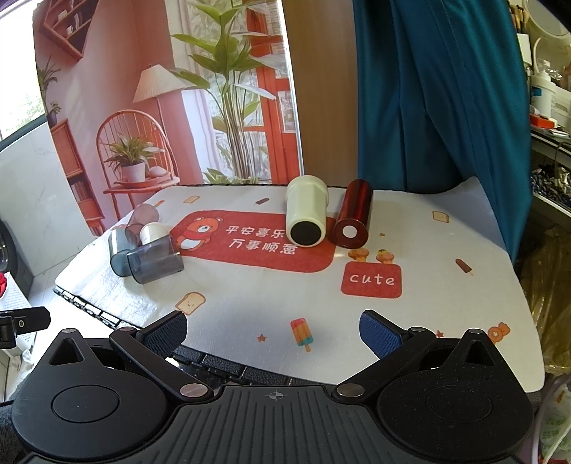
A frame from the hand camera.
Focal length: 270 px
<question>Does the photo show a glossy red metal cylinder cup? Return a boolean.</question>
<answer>True</answer>
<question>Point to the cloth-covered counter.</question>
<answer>column 249, row 306</answer>
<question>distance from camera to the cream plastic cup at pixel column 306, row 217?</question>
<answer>44.3cm.</answer>
